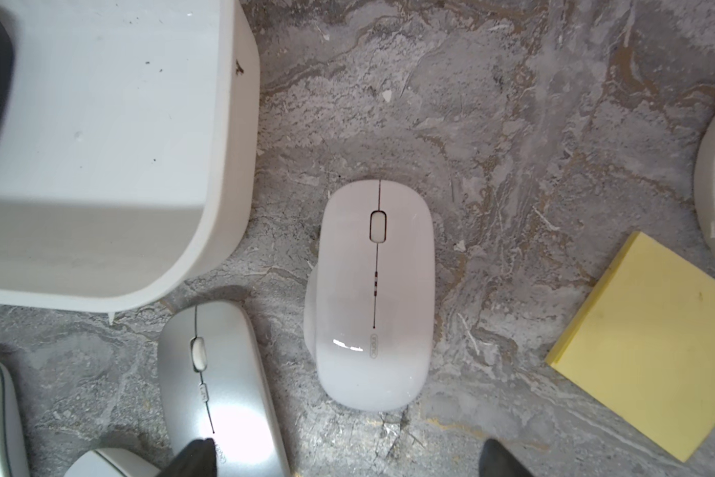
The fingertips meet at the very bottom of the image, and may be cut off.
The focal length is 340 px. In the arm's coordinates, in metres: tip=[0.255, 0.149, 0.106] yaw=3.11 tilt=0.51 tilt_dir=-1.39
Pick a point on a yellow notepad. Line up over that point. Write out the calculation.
Yellow notepad: at (662, 345)
Where the gripper would land: (367, 380)
Offset right in the picture ~ 0.143 m
Offset up in the picture ~ 0.015 m
Picture right, in the arm's axes = (cos(yaw), sin(yaw)) = (cos(3.11), sin(3.11)) = (-1.000, 0.032)
Picture up, in the arm's axes = (-sin(yaw), cos(yaw)) = (-0.032, -1.000)
Move = offset right * picture right + offset up * picture up = 0.143 * (-1.000, 0.032) + 0.015 * (-0.032, -1.000) = (-0.143, -0.010) m
Target = tip + move = (0.255, 0.149) + (-0.143, -0.010) = (0.112, 0.139) m
Length of the move = sqrt((-0.143)**2 + (-0.010)**2) = 0.143 m
Lined up before moving (within 0.02 m)? 0.143 >= 0.02, so no
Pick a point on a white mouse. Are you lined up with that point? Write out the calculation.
White mouse: at (368, 317)
Where the gripper would land: (367, 380)
Offset right in the picture ~ 0.000 m
Offset up in the picture ~ 0.028 m
Picture right, in the arm's axes = (cos(yaw), sin(yaw)) = (cos(3.11), sin(3.11)) = (-1.000, 0.032)
Picture up, in the arm's axes = (-sin(yaw), cos(yaw)) = (-0.032, -1.000)
Move = offset right * picture right + offset up * picture up = 0.000 * (-1.000, 0.032) + 0.028 * (-0.032, -1.000) = (-0.001, -0.028) m
Target = tip + move = (0.255, 0.149) + (-0.001, -0.028) = (0.254, 0.121) m
Length of the move = sqrt((-0.001)**2 + (-0.028)**2) = 0.028 m
Lined up (within 0.02 m)? 0.028 >= 0.02, so no
